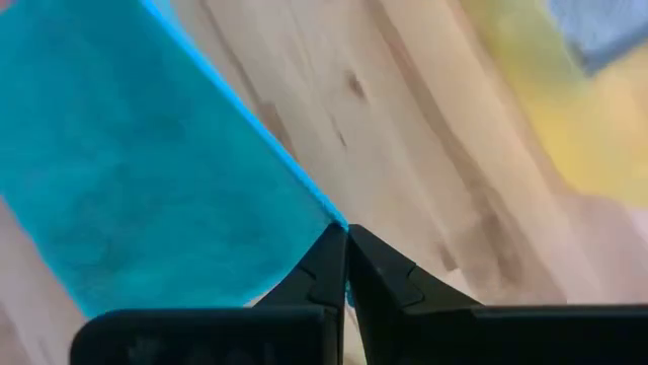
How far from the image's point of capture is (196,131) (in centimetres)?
23.2

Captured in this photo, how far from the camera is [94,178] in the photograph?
9.40 inches

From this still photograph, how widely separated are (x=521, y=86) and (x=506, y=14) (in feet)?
0.171

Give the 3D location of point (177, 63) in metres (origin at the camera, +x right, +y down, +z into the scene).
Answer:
(-0.104, -0.084, 0.235)

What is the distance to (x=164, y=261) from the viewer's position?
0.235m

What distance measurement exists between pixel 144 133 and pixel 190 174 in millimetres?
46

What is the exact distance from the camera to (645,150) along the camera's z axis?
0.243m

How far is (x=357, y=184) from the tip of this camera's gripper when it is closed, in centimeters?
13.7

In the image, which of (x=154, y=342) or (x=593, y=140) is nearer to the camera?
(x=154, y=342)

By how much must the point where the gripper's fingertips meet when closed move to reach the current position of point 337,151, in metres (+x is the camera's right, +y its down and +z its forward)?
(0.001, -0.040, 0.136)

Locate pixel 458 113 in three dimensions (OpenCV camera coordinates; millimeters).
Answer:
(102, -50, 246)

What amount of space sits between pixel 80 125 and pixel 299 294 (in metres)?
0.255

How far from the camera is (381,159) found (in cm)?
24.5

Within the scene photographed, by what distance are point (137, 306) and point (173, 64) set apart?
176 millimetres

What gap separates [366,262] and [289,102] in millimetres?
187

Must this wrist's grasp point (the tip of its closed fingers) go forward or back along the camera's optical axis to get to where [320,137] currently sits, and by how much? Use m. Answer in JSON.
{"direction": "forward", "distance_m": 0.136}

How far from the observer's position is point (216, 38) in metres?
0.248

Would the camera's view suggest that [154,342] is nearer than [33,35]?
Yes

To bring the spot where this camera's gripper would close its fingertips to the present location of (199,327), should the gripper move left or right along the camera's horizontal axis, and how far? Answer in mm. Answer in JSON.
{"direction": "left", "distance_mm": 24}

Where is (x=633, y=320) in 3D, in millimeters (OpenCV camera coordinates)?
(34, 15, 36)

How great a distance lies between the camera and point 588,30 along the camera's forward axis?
22.7cm

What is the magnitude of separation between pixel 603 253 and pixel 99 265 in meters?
0.372

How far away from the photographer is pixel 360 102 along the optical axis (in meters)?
0.246

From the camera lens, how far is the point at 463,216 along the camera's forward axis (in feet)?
0.799

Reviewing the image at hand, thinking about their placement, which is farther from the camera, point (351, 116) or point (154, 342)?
point (351, 116)
